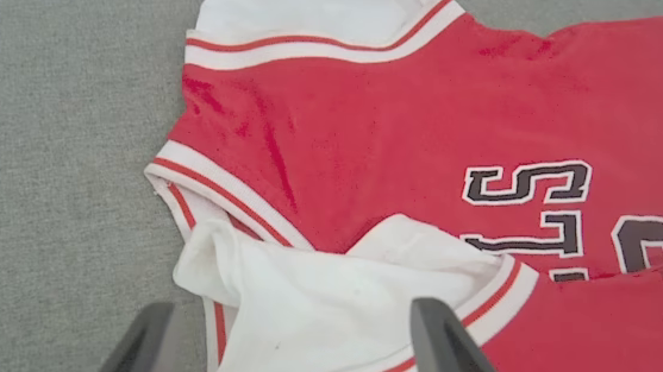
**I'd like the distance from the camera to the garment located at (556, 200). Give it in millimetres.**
roughly 298 mm

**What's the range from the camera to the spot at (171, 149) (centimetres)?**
roughly 27.0 cm

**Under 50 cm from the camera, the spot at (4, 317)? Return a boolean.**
true

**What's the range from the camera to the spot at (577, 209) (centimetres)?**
roughly 29.7 cm

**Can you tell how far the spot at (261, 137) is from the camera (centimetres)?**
roughly 28.5 cm

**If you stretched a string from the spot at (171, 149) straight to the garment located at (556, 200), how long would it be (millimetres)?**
roughly 190 mm

